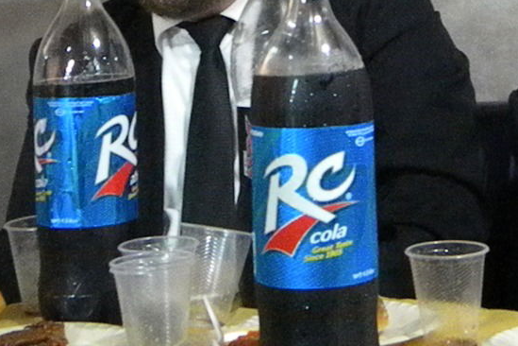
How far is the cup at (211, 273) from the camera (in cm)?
140.5
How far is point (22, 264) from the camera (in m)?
1.409
